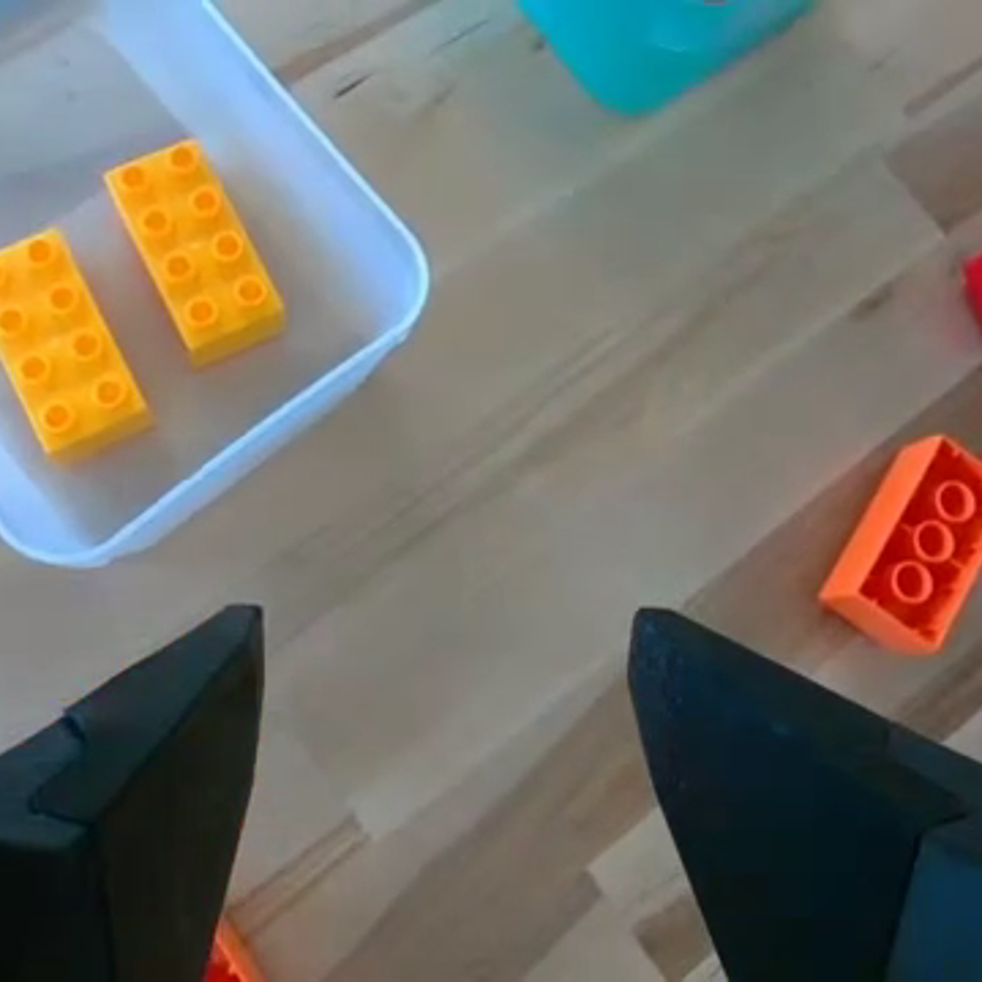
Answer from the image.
Question: If the orange block at x=926, y=536 were moved halfway toward the yellow studded block at x=173, y=203, would it then be right of the yellow studded block at x=173, y=203 in the camera's view?
Answer: yes

Question: To find the yellow studded block at x=173, y=203 in the image after spotting the orange block at x=926, y=536, should I look right or left?
Answer: left

Question: Working up from the photo's lower edge, would the yellow studded block at x=173, y=203 be met sooner than the orange block at x=926, y=536?
Answer: no

